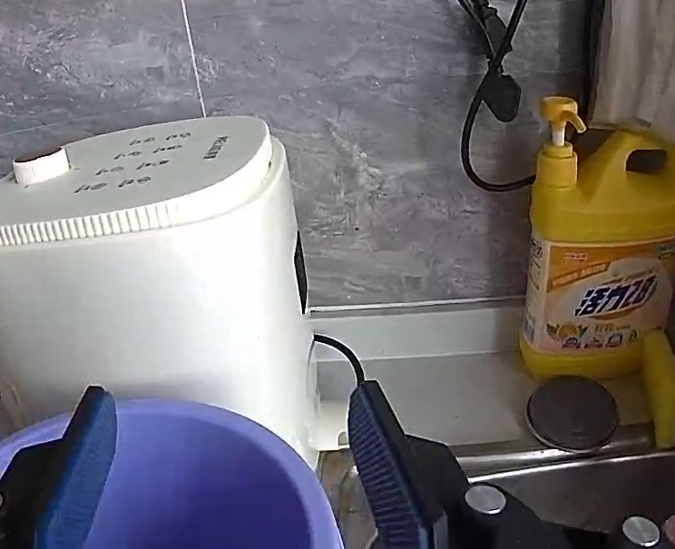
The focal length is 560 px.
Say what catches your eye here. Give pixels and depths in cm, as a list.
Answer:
- yellow detergent bottle (602, 264): 41.3 cm
- purple bucket (230, 536): 26.6 cm

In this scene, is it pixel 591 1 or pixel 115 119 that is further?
pixel 115 119

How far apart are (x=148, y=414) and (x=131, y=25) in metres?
0.33

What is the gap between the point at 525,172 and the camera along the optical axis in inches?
18.14

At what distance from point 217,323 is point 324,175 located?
0.23m

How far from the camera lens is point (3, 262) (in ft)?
0.83

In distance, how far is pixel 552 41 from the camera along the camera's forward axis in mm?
408

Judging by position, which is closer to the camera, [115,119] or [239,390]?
[239,390]

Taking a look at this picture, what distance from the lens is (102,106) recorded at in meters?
0.45

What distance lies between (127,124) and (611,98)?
405mm

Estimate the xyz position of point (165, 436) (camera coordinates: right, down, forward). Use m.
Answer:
(-0.081, 0.080, 0.255)

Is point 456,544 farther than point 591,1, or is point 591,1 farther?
point 591,1

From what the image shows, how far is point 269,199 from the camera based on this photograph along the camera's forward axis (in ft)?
0.97

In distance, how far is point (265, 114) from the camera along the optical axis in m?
0.45

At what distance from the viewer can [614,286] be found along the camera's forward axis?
420 mm

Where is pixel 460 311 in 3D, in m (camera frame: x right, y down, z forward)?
(0.118, 0.036, 0.524)

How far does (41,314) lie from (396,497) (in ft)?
0.80

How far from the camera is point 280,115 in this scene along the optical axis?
0.45m
